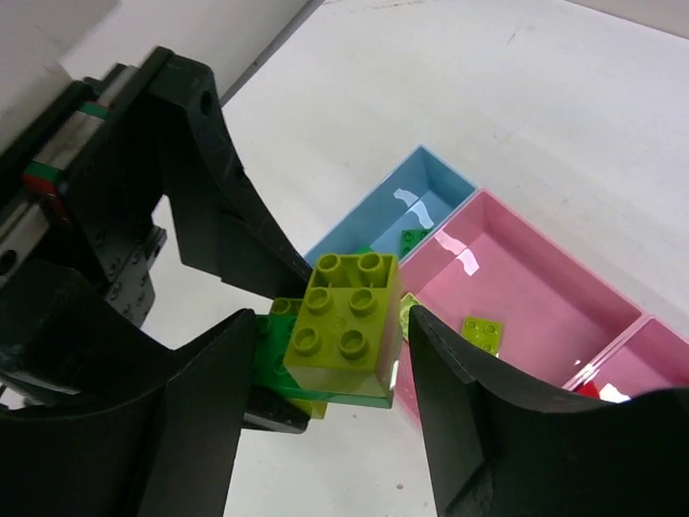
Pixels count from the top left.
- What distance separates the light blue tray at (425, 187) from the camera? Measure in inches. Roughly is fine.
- 17 inches.
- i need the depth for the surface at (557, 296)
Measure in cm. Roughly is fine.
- 36 centimetres.
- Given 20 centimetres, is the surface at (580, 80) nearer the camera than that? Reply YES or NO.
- NO.
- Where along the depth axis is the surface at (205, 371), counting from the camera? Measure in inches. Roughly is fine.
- 4 inches.
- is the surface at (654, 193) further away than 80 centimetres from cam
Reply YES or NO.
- NO.
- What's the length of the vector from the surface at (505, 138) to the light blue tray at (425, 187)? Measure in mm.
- 97 millimetres.
